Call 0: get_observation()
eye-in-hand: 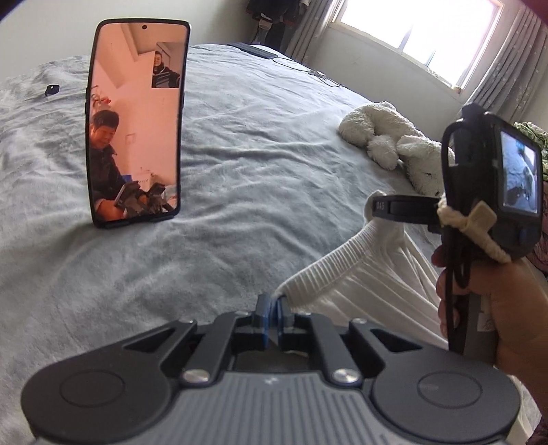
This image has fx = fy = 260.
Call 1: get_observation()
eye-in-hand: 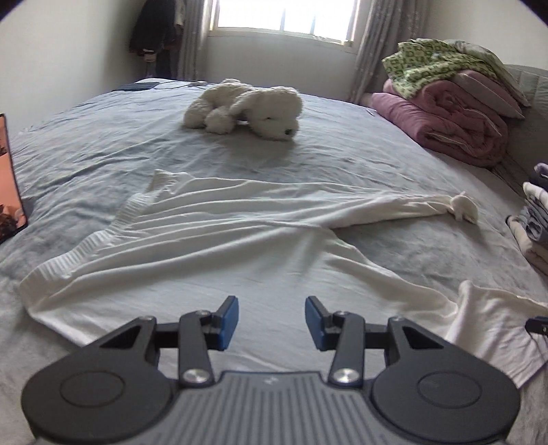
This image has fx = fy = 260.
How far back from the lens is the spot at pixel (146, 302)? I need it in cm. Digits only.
17.2

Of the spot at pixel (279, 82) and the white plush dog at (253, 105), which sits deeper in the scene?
spot at pixel (279, 82)

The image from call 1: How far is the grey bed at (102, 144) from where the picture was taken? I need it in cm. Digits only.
40.8

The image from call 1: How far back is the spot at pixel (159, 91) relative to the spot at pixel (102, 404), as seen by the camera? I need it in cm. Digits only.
96.3

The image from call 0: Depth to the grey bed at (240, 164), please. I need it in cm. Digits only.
27.3

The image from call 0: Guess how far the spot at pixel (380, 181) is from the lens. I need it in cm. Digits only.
39.0

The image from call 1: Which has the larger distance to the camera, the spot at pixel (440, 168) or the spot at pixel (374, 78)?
spot at pixel (374, 78)

